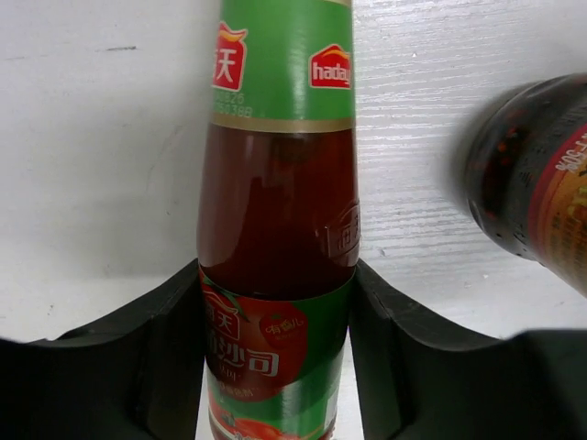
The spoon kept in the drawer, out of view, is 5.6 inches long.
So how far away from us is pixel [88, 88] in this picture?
Approximately 121 mm.
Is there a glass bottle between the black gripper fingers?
Yes, there is.
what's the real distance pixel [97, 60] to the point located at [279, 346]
Approximately 110 mm.
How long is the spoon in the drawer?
5.6 inches
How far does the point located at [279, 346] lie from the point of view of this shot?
Approximately 105 mm.
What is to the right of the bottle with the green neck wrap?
A dark rounded jar or bottle with a red and orange label is to its right.
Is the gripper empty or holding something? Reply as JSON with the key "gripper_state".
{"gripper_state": "holding something"}
